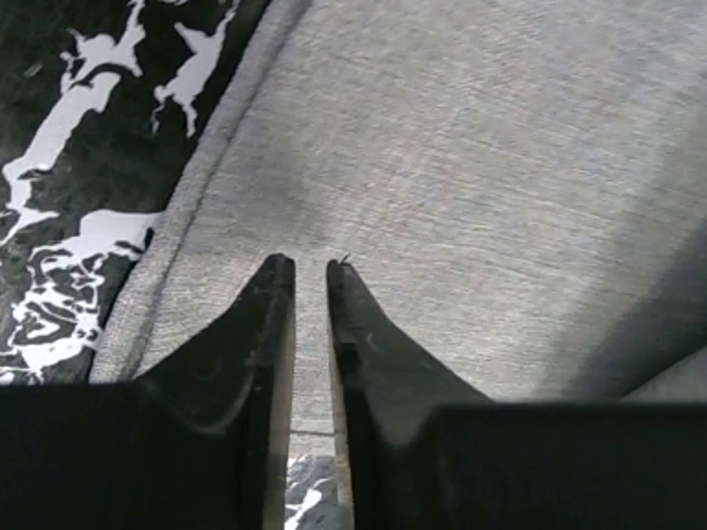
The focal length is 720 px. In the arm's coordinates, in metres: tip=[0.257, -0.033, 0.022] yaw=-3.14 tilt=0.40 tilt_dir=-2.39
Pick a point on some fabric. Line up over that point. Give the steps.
Fabric: pixel (581, 87)
Where the gripper would land: (296, 235)
Error right in the picture ~ 0.065 m
Error up in the picture ~ 0.030 m
Picture right, in the arm's axes = (cos(yaw), sin(yaw)) = (cos(-3.14), sin(-3.14)) = (-1.000, -0.002)
Picture up, in the arm's axes = (-sin(yaw), cos(yaw)) = (0.002, -1.000)
Move = error right * picture right + error up * picture up = 0.065 * (-1.000, -0.002) + 0.030 * (0.002, -1.000) = (-0.065, -0.030) m
New position = tip + move = (0.257, -0.033) + (-0.065, -0.030) = (0.192, -0.063) m
Length of the move = sqrt((-0.065)**2 + (-0.030)**2) = 0.072 m
Lined up before the move (within 0.02 m)? 0.072 >= 0.02, so no
